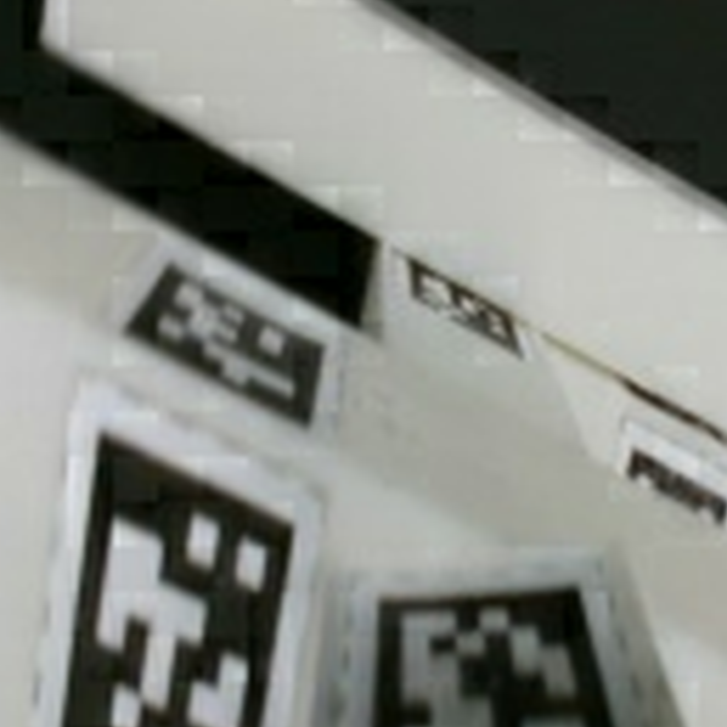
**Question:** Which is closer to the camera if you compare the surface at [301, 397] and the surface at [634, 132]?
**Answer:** surface at [301, 397]

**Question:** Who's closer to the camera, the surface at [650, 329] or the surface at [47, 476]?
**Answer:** surface at [47, 476]

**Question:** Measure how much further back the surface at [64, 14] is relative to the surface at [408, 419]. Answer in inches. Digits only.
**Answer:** 1.9

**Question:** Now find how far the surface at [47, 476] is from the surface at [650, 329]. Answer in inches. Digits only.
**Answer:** 4.2

